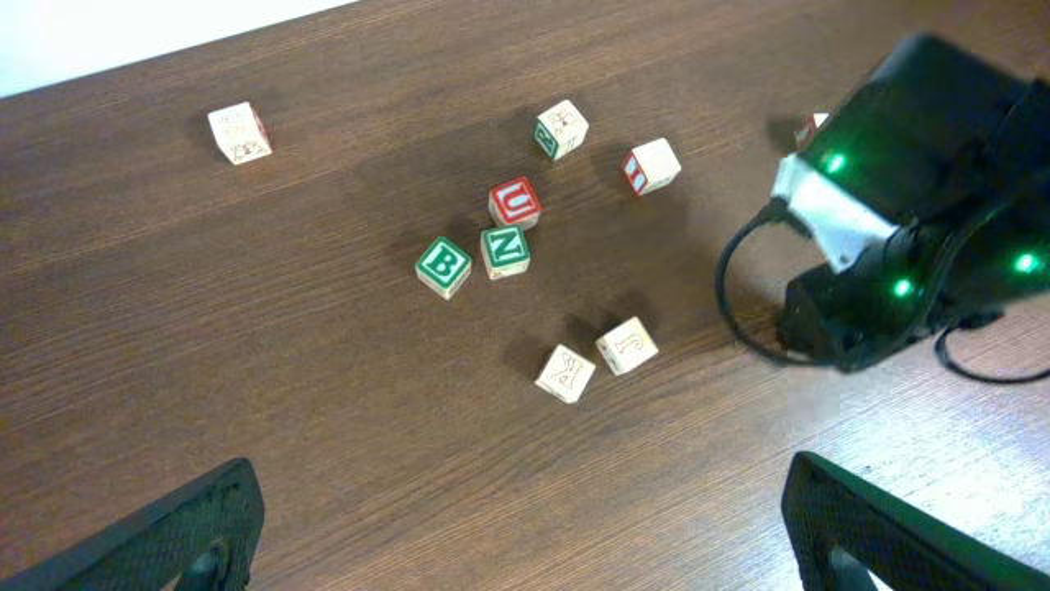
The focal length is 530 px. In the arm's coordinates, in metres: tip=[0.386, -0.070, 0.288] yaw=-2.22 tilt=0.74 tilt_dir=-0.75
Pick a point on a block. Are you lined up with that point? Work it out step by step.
Block: at (238, 130)
Going straight down, the gripper lands at: (486, 456)
Error right in the picture ≈ -0.191 m
Error up in the picture ≈ 0.230 m
Picture right, in the arm's axes = (cos(yaw), sin(yaw)) = (cos(-2.22), sin(-2.22)) = (-0.605, -0.797)
Picture up, in the arm's axes = (-sin(yaw), cos(yaw)) = (0.797, -0.605)
Move = error right * picture right + error up * picture up = -0.191 * (-0.605, -0.797) + 0.230 * (0.797, -0.605) = (0.299, 0.013) m
Target = tip + move = (0.386, -0.070) + (0.299, 0.013) = (0.685, -0.057) m
Distance to move = sqrt(0.299^2 + 0.013^2) = 0.299 m
Lined up (within 0.02 m)? 0.299 >= 0.02, so no
